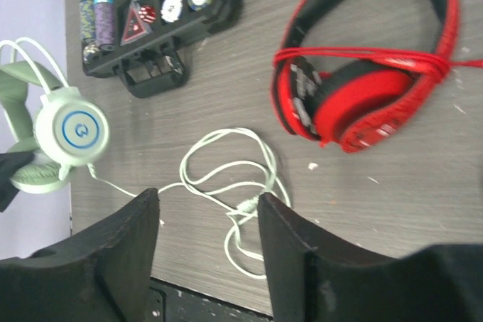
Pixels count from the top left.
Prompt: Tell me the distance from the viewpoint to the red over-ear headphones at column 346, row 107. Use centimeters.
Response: Approx. 25.2 centimeters.

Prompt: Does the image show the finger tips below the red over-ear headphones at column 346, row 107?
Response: Yes.

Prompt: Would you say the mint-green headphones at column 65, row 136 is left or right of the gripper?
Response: Left.

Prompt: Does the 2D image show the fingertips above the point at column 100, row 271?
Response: Yes.

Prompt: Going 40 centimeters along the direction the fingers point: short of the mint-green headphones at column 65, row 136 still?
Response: No.

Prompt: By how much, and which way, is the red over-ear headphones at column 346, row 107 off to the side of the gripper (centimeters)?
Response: 11.3 centimeters to the right.

